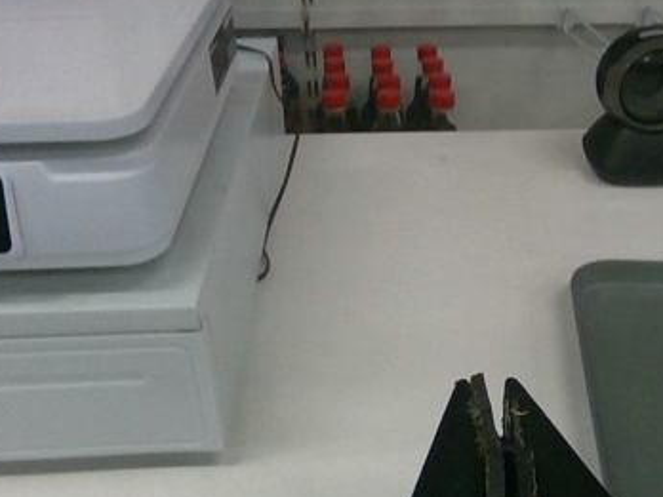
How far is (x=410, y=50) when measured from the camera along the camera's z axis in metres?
1.155

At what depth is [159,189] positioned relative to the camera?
0.353 metres

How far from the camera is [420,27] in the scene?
114.7 cm

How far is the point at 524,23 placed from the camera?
113.6cm

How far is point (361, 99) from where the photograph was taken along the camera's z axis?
3.385 ft

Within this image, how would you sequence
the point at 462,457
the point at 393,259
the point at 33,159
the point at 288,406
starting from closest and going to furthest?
the point at 462,457 < the point at 33,159 < the point at 288,406 < the point at 393,259

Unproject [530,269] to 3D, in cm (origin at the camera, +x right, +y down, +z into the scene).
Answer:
(14.6, 1.5, 55.4)

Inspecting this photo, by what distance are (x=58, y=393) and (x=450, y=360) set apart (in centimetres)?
22.3

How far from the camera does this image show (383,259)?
57.7cm

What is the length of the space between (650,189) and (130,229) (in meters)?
0.473

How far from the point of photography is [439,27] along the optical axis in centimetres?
114.9

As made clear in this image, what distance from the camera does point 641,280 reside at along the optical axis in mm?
519

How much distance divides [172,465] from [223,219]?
133 mm

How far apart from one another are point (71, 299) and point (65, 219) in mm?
41

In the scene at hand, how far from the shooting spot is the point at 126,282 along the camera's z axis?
1.223 feet

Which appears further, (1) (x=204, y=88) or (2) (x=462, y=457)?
(1) (x=204, y=88)

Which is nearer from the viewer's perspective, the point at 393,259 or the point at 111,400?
the point at 111,400

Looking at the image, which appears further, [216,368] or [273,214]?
[273,214]

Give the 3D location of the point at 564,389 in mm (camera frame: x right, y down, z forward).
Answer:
(138, 83, 444)

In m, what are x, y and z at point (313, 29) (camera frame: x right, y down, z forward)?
(-0.026, -0.331, 1.156)

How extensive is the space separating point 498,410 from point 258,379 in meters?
0.388

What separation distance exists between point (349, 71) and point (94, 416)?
2.653 ft

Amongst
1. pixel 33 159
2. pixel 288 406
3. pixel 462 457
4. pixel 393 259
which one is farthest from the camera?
pixel 393 259
